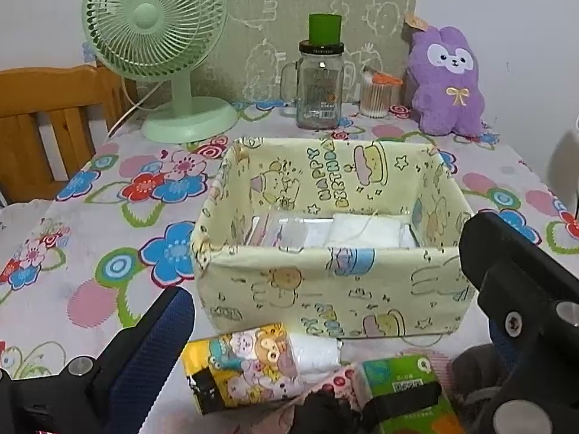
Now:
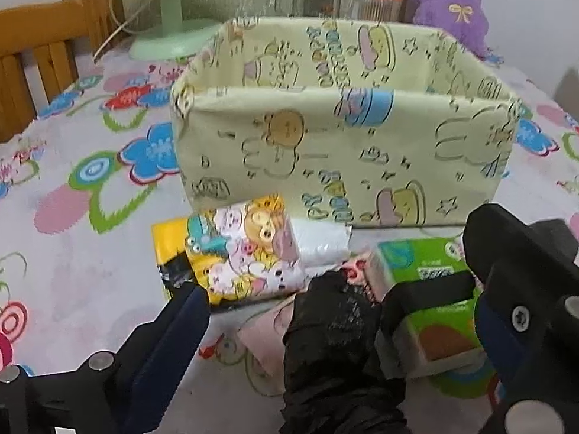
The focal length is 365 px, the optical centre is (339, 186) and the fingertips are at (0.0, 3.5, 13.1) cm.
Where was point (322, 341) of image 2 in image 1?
out of view
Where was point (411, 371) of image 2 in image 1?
out of view
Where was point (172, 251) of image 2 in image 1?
[198, 366]
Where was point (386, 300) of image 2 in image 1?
[365, 409]
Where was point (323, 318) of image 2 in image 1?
[315, 427]
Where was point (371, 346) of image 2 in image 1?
out of view
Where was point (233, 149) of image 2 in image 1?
[245, 289]
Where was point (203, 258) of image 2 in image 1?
[223, 373]
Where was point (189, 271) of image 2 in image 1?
[212, 381]
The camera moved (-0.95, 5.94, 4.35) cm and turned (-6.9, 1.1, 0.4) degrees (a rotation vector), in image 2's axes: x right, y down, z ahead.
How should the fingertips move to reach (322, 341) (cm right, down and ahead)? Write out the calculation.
In image 1: out of view, so can't triangulate
Estimated depth ≈ 13.4 cm
Right of the camera ≈ -0.7 cm
Down from the camera ≈ 6.1 cm
Offset = (right, down, depth) − fingertips = (-0.7, 6.1, 13.4) − (0.0, 3.5, 13.1) = (-0.7, 2.6, 0.3) cm
Between the fingers? no
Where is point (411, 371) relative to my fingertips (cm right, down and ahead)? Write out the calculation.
In image 1: out of view, so can't triangulate
Estimated depth ≈ 14.9 cm
Right of the camera ≈ 3.3 cm
Down from the camera ≈ 8.4 cm
Offset = (right, down, depth) − fingertips = (3.3, 8.4, 14.9) − (0.0, 3.5, 13.1) = (3.3, 4.9, 1.8) cm
Between the fingers? no
